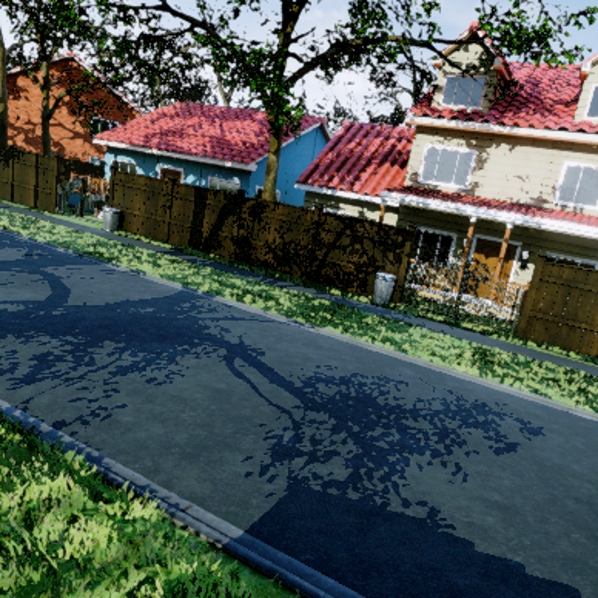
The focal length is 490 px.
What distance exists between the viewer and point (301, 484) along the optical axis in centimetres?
495

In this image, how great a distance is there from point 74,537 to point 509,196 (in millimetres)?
17038

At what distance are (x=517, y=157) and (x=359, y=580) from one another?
54.3 ft

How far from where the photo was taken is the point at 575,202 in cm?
1593

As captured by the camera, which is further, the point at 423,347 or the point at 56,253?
the point at 56,253

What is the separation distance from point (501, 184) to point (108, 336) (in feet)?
46.6

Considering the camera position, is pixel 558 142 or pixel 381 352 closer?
pixel 381 352

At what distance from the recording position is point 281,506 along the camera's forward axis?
4.56 m

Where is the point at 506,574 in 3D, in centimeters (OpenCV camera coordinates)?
(181, 240, 392)

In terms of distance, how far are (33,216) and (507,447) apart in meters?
21.7

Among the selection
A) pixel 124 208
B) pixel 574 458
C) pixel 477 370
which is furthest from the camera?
pixel 124 208

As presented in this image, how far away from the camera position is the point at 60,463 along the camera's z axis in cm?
472

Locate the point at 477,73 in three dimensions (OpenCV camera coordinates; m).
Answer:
(6.33, -7.87, 17.45)

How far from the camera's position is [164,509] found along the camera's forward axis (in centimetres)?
414

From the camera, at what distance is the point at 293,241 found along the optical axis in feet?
57.2

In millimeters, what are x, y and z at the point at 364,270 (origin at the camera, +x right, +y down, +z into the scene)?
(2194, -878, 15996)

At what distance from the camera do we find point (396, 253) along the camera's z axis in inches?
606

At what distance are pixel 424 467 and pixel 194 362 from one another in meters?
4.09

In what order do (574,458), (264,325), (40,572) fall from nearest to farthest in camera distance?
(40,572), (574,458), (264,325)

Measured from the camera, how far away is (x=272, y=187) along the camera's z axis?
1961 centimetres

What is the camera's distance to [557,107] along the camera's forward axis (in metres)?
16.6

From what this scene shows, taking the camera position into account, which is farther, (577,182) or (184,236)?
(184,236)

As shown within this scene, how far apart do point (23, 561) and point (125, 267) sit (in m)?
12.4
